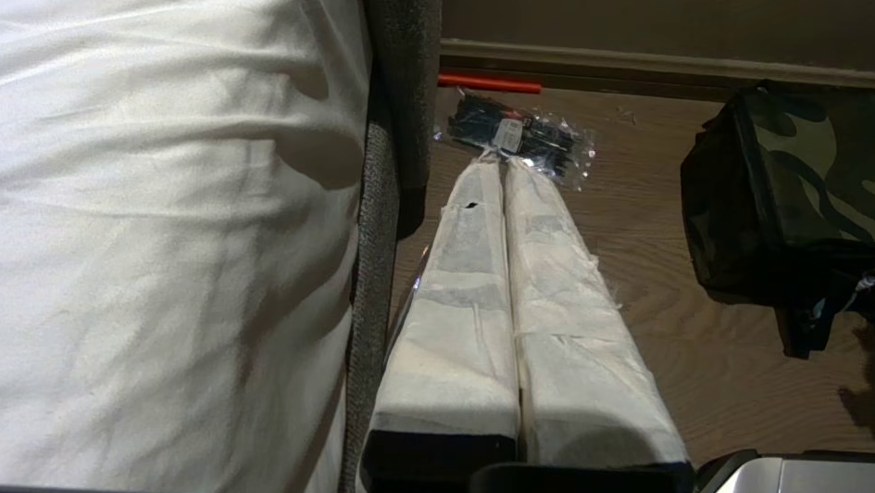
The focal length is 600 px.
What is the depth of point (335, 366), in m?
0.37
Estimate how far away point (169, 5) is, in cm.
23.5
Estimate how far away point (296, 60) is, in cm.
27.6
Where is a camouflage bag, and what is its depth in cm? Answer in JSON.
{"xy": [860, 183], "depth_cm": 64.8}
